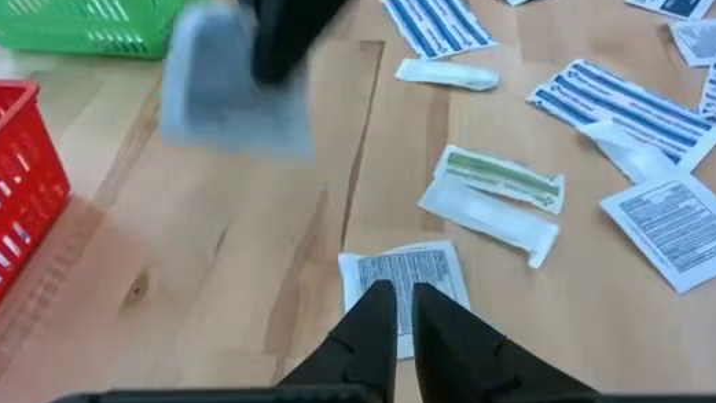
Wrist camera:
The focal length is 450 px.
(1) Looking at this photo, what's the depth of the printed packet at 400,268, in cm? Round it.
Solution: That's 19 cm.
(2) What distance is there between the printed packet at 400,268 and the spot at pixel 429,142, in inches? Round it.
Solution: About 3 in apart.
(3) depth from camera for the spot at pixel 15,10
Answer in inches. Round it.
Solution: It's 11 in away.
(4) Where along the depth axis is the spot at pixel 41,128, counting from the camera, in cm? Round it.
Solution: 20 cm.
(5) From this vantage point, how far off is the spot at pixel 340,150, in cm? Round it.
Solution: Looks like 23 cm.
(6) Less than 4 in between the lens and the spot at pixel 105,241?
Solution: No
